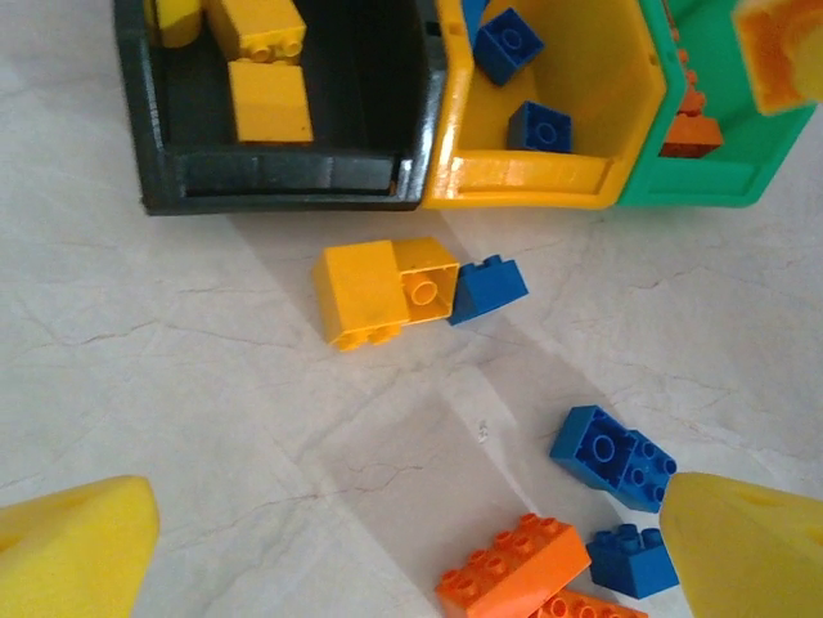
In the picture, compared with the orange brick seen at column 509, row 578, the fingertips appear higher.
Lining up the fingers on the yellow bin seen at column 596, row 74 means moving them 11 centimeters to the right and 7 centimeters up.
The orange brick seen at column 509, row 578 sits 15 centimeters from the gripper's fingertips.
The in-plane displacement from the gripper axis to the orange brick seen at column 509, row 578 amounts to 4 centimeters to the right and 12 centimeters down.
